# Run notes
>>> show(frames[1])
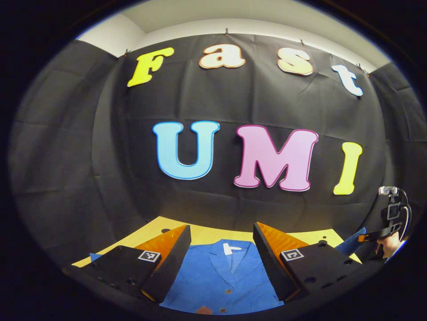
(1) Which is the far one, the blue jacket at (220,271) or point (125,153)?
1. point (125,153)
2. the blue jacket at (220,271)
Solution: 1.
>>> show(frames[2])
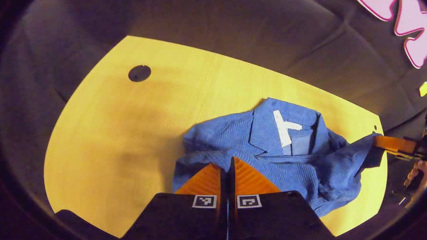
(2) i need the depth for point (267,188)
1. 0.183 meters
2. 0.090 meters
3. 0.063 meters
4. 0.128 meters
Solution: 2.
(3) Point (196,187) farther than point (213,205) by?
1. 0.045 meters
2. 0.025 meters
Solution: 2.
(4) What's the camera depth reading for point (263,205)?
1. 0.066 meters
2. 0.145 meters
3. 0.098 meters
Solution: 1.
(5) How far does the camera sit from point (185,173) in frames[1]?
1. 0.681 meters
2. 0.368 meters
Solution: 1.
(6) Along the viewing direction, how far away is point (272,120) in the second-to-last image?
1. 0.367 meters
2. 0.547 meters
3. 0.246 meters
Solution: 2.
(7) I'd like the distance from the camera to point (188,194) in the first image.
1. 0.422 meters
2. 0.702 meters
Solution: 2.
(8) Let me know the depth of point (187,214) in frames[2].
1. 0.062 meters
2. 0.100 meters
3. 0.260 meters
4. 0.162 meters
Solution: 1.
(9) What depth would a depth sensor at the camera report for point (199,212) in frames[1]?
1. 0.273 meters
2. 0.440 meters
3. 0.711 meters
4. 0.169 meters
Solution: 3.
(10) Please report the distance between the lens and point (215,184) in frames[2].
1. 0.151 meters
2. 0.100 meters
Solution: 2.
